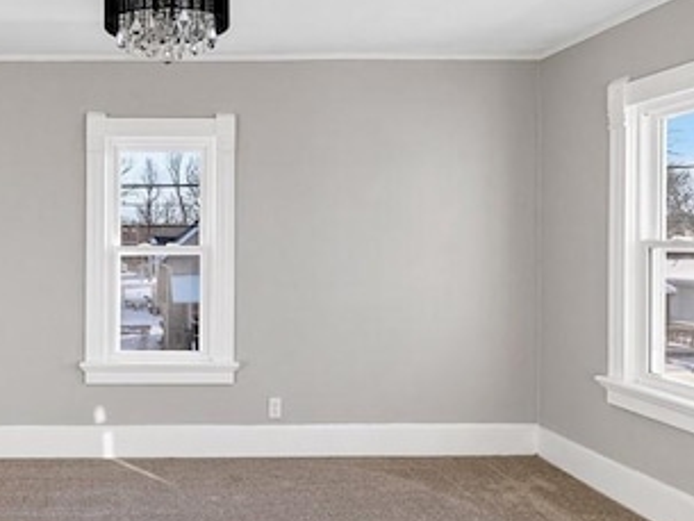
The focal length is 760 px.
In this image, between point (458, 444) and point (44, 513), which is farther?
point (458, 444)

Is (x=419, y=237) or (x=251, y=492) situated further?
(x=419, y=237)

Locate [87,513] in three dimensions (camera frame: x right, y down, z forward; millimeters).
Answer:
(-1255, 1232, 3499)

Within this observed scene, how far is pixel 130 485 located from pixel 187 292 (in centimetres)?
125

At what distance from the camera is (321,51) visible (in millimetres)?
4584

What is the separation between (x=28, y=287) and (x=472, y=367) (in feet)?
9.09

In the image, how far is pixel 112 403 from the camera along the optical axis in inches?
175

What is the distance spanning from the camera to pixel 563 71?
4.71 meters

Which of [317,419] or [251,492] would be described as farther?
[317,419]

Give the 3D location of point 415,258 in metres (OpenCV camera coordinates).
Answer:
(0.39, -0.01, 4.82)

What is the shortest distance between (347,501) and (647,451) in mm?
1456

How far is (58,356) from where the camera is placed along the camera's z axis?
14.4ft

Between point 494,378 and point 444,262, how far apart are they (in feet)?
2.56

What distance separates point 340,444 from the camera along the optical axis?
4.72 meters

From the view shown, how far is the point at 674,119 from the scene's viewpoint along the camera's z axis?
399 cm

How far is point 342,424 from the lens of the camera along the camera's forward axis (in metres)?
4.73

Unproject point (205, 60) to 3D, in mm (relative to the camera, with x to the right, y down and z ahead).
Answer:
(-860, -1211, 4524)

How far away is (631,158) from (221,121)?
2.21 meters

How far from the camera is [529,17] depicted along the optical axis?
411 centimetres

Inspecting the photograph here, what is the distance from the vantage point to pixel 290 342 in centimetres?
467

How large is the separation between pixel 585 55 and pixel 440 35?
2.62 feet
